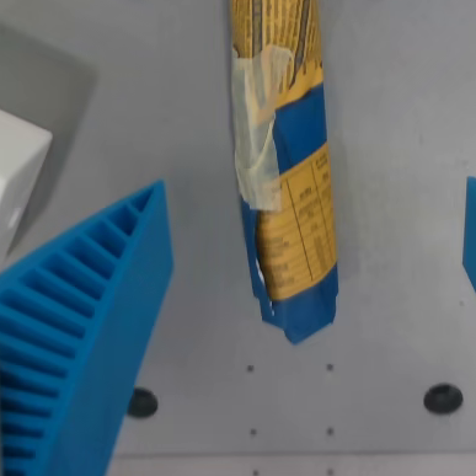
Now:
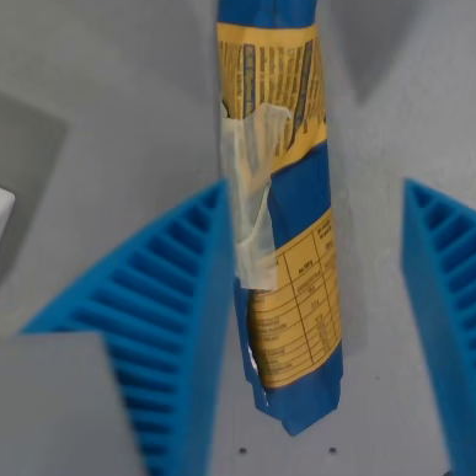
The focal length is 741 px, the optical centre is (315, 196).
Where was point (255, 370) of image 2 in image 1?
[262, 283]
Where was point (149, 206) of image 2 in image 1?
[168, 143]
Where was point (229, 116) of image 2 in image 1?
[239, 56]
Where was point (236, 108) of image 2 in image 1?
[246, 49]
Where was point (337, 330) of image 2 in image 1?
[333, 252]
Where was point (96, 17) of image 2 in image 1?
out of view
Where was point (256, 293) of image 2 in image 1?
[263, 213]
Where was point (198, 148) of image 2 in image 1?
[211, 91]
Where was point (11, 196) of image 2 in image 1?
[49, 134]
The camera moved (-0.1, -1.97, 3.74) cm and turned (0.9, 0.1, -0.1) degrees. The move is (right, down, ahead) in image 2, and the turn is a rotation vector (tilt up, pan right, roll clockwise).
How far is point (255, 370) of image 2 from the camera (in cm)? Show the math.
In image 1: (262, 283)
Lens distortion: small
With the camera's turn undone = (262, 283) rotated by (-0.9, -0.1, 0.1) degrees = (260, 295)
Parallax in y = 295 - 370 = -75 px
Pixels from centre = 295 - 196 = 99 px
Depth = (focal length * move down - pixels from centre * move ahead) / parallax = (741 * (-1.97) - 99 * 3.74) / (-75) = (-1459.77 - 370.26) / (-75) = -1830.03 / (-75) = 24.4 cm
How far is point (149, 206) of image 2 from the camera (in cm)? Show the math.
In image 1: (168, 143)
Lens distortion: small
With the camera's turn undone = (168, 143) rotated by (-0.9, -0.1, 0.1) degrees = (167, 154)
Parallax in y = 154 - 206 = -52 px
Pixels from centre = 154 - 196 = -42 px
Depth = (focal length * move down - pixels from centre * move ahead) / parallax = (741 * (-1.97) - (-42) * 3.74) / (-52) = (-1459.77 - (-157.08)) / (-52) = -1302.69 / (-52) = 25.1 cm
